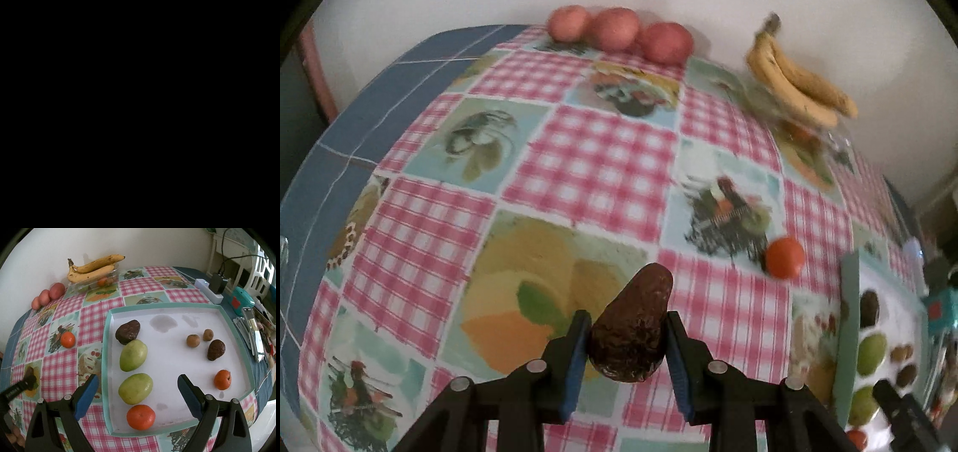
In this image, the depth of the mandarin located at x=67, y=339 is roughly 7.4 inches.
The image puts the point at x=199, y=399 at a depth of 2.5 inches.
The part-filled tray located at x=107, y=338 and the mandarin located at x=67, y=339 sit about 3.6 inches from each other.
From the lens, the point at x=159, y=342 is about 7.8 inches away.
In this image, the depth of the part-filled tray located at x=107, y=338 is roughly 7.3 inches.
The depth of the point at x=202, y=335 is 7.8 inches.
